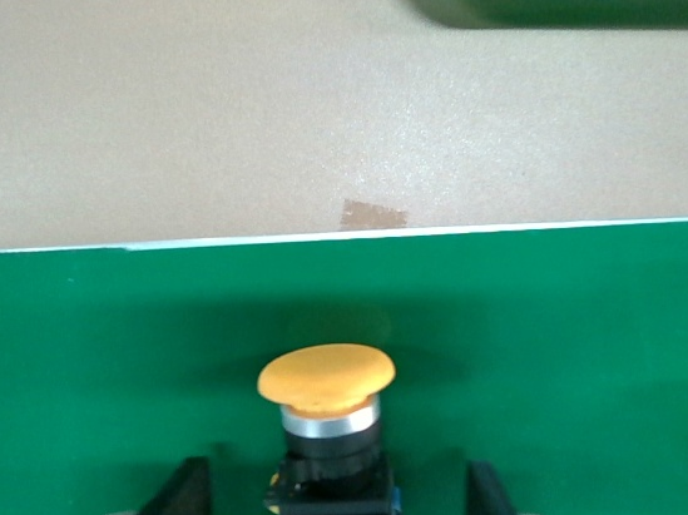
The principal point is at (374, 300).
1. Give the yellow button's coordinates in the camera frame, in inches, with axes x right, y down, z forward.
(-0.5, 0.9, 5.4)
